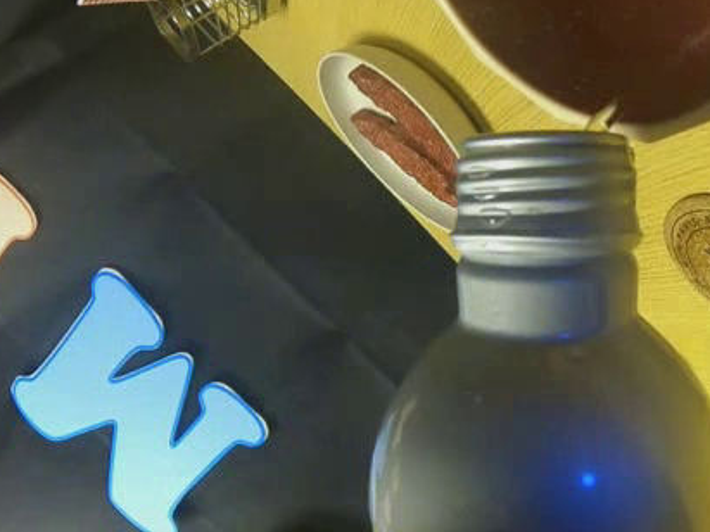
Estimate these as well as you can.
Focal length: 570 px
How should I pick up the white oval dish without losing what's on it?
Keep it level and grip the rim.
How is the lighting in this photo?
It's uneven, with a warm yellow cast on the wood and a bright blue spot of light on the front of the bottle.
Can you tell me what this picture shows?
A grey bottle with a threaded neck stands close to the camera over a black sheet and a yellowish wooden surface, with a blue letter-shaped piece, an oval dish of reddish-brown strips and part of a large bowl around it.
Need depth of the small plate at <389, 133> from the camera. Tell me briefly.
Maybe 44.8 centimetres.
